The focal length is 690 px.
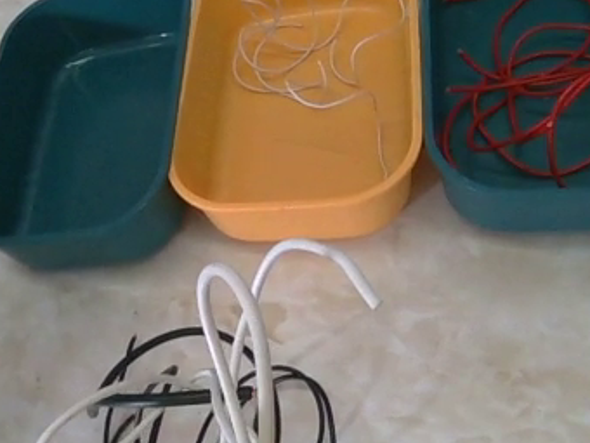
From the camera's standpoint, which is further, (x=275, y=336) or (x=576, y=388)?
(x=275, y=336)

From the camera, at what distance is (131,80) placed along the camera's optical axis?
1.889ft

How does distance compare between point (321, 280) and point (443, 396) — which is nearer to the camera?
point (443, 396)

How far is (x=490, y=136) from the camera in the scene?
1.552 ft

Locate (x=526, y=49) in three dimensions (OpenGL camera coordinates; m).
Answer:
(0.168, 0.125, -0.510)

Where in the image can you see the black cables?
[157, 403]

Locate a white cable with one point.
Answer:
[295, 251]

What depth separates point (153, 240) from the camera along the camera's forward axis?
461mm

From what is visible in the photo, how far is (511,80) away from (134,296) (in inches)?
11.73

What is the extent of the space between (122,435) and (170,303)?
9.2 centimetres

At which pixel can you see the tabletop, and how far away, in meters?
[564,370], 0.391 meters

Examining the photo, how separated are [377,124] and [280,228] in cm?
11.7

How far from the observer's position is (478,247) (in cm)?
44.1

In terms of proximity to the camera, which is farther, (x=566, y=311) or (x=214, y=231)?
(x=214, y=231)

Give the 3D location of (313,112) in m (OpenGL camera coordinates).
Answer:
(0.013, 0.082, -0.519)

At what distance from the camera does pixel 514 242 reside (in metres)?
0.438

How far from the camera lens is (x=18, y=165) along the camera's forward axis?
53.2 centimetres

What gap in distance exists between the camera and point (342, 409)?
403 millimetres

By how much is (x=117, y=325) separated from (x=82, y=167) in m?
0.146

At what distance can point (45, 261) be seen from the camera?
0.464 meters
